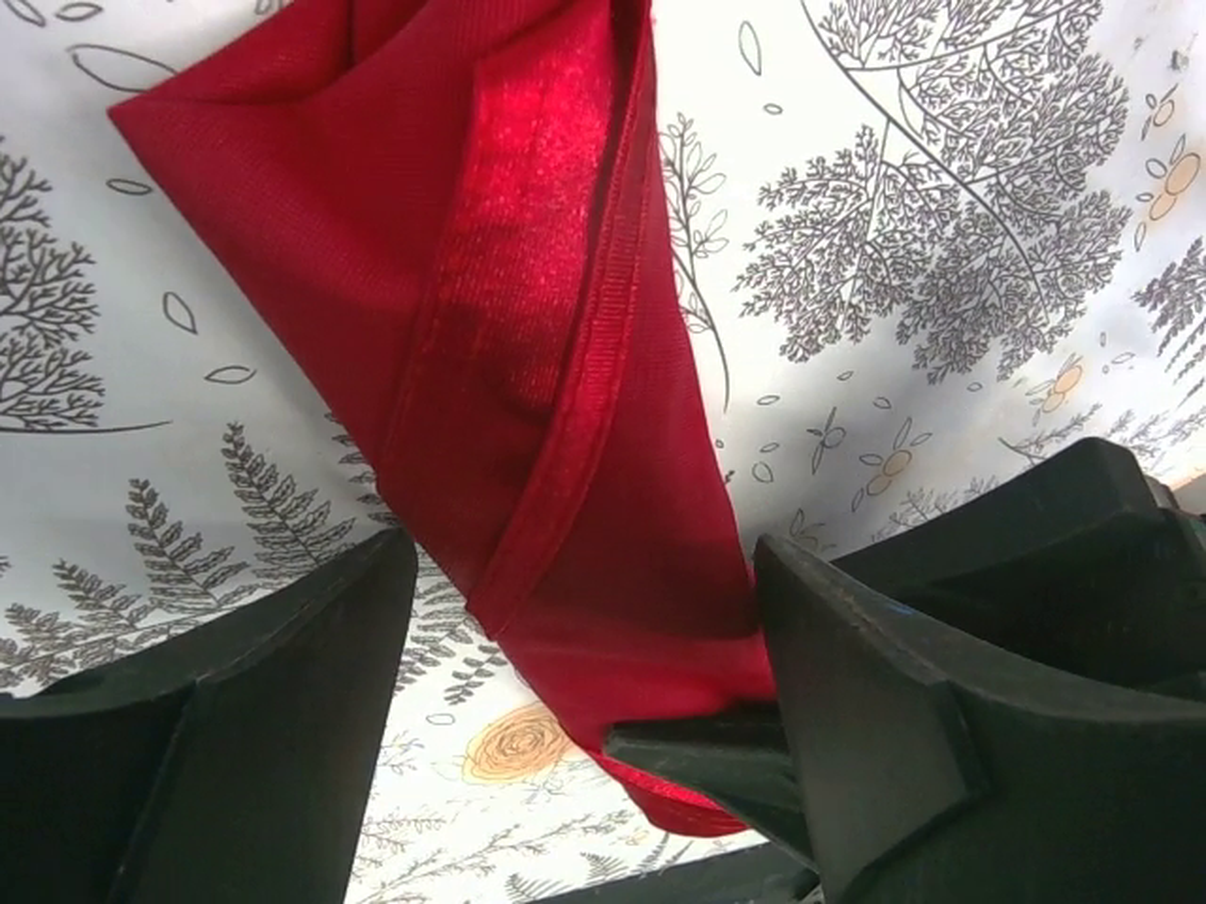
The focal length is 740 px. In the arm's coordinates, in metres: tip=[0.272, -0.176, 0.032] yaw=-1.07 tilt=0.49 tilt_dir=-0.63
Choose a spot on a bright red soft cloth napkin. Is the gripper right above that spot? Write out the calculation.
Bright red soft cloth napkin: pixel (421, 179)
Going straight down, the gripper lands at: (581, 548)
Error right in the picture ≈ -0.020 m
Error up in the picture ≈ 0.074 m
Picture right, in the arm's axes = (cos(yaw), sin(yaw)) = (cos(-1.07), sin(-1.07)) = (0.480, -0.877)
Picture up, in the arm's axes = (-sin(yaw), cos(yaw)) = (0.877, 0.480)
Move = error right × picture right + error up × picture up = -0.020 × (0.480, -0.877) + 0.074 × (0.877, 0.480) = (0.055, 0.053) m
New position = tip + move = (0.272, -0.176) + (0.055, 0.053) = (0.327, -0.123) m
Length of the move = √(0.055² + 0.053²) = 0.076 m
Lined up (within 0.02 m)? 0.076 ≥ 0.02, so no
